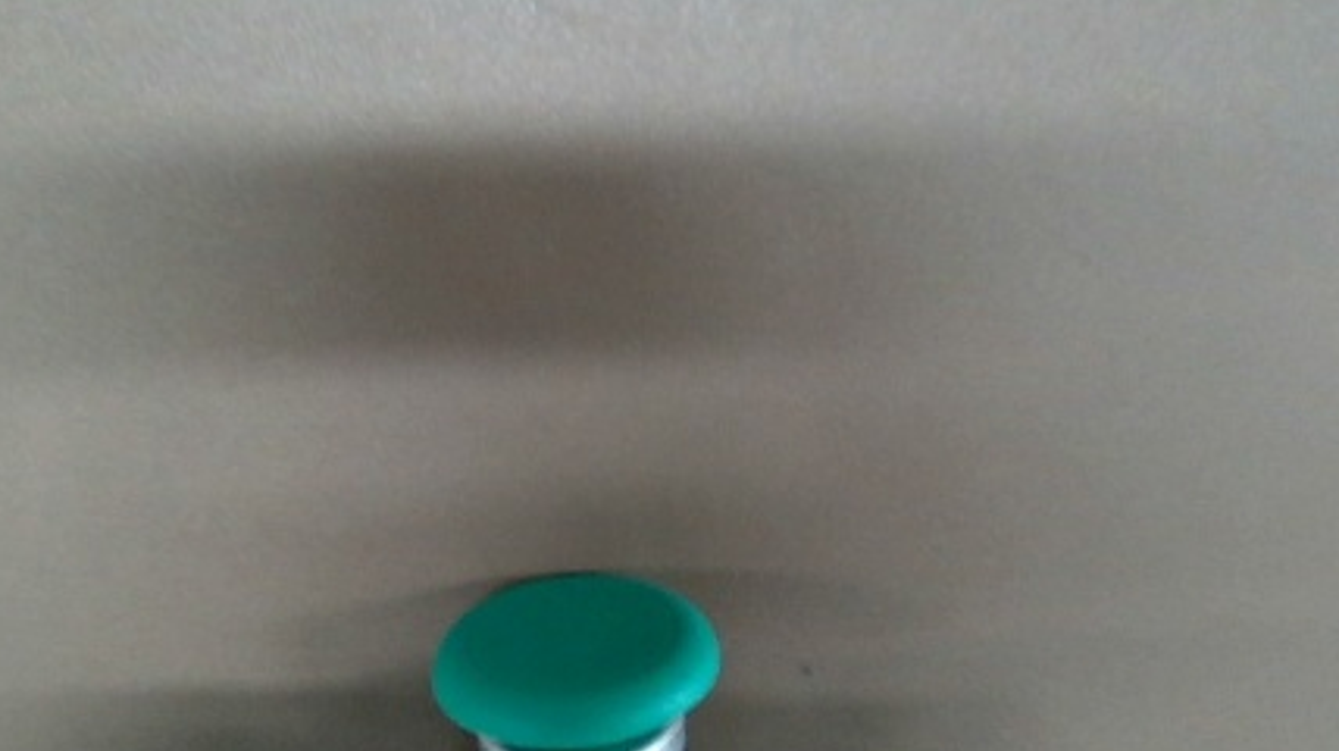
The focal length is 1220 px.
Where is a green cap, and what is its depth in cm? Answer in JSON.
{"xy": [577, 664], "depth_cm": 15.9}
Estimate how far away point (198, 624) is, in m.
0.183
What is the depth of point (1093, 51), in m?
0.161
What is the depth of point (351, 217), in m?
0.166
